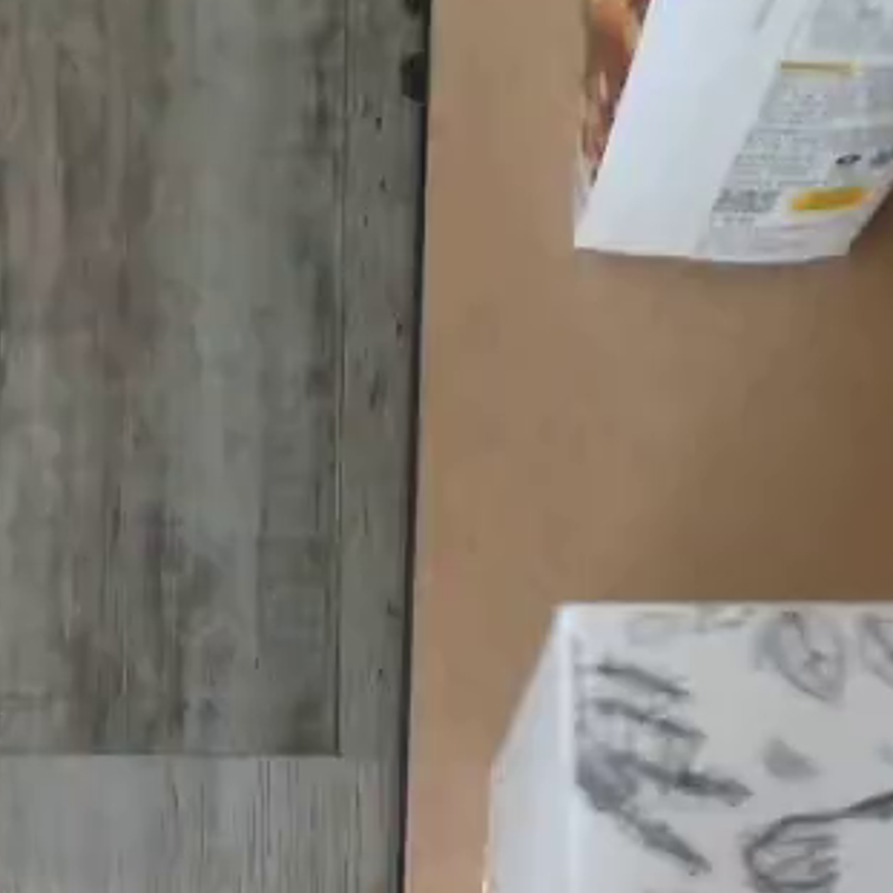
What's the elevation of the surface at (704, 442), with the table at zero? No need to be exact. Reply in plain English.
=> It's 0 centimeters up.
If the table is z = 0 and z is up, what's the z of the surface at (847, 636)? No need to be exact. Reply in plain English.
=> Its height is 18 centimeters.
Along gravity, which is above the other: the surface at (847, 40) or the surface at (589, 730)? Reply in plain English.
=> It's the surface at (589, 730).
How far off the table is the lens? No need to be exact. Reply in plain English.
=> The camera is at 35 centimeters.
